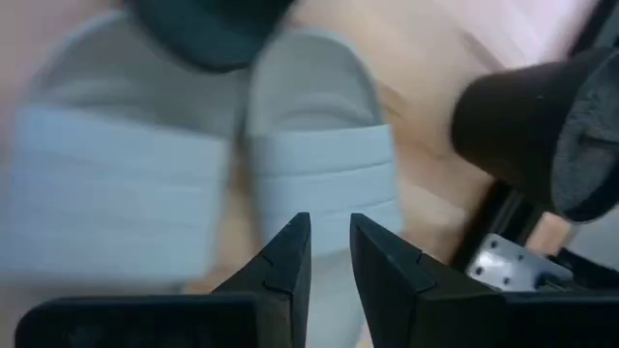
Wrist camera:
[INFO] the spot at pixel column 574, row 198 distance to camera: 23.3 centimetres.
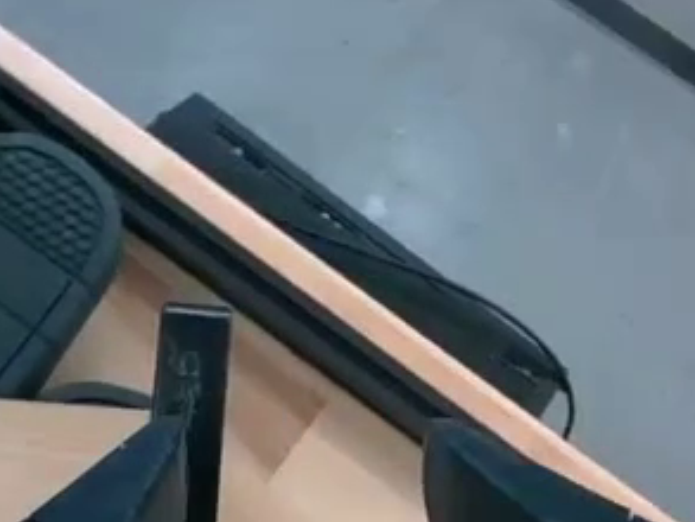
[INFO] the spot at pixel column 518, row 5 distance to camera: 152.7 centimetres.
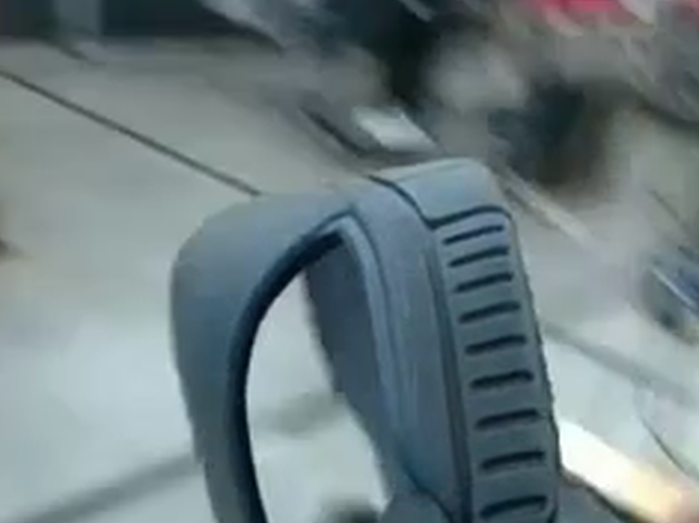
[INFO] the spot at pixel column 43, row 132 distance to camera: 453.0 centimetres.
